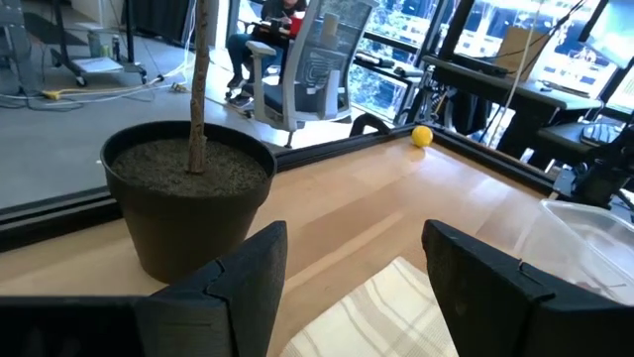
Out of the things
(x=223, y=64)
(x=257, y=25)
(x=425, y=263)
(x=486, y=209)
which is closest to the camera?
(x=425, y=263)

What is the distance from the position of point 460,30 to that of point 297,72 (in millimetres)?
754

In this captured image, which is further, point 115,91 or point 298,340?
point 115,91

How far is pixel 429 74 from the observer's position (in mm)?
1116

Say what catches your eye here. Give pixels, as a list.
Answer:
- potted plant (188, 188)

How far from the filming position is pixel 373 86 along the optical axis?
330.5 cm

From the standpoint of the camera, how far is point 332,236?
35.2 centimetres

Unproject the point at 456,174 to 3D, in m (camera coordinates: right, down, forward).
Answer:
(0.258, -0.015, 0.608)

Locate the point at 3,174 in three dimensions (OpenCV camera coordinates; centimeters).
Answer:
(-157.4, -3.9, 158.1)

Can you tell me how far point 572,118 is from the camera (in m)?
0.99

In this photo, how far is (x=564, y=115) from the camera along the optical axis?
0.92 meters

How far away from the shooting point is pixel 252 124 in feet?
8.81

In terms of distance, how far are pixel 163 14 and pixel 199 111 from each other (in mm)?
4279

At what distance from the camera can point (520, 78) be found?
1.00 m

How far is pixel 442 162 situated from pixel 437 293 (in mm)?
604

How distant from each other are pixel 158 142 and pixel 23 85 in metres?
3.01

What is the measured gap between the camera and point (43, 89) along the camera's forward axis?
2.41m

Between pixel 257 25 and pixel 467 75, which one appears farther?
pixel 257 25
